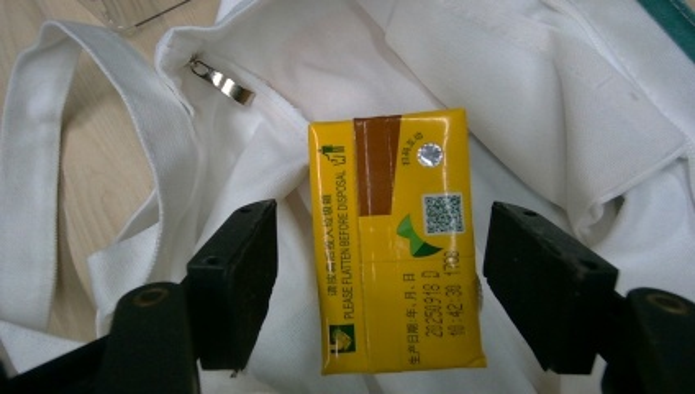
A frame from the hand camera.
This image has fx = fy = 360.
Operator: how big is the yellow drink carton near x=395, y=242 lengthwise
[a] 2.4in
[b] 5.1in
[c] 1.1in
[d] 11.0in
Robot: a
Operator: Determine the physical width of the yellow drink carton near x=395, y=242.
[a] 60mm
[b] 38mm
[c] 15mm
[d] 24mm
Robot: b
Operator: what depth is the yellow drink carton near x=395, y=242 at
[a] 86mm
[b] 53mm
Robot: a
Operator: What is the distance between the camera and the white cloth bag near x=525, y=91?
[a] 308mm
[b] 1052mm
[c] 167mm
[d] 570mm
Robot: c
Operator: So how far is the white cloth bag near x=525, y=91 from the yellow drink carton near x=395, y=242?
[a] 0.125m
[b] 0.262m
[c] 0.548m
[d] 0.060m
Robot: a
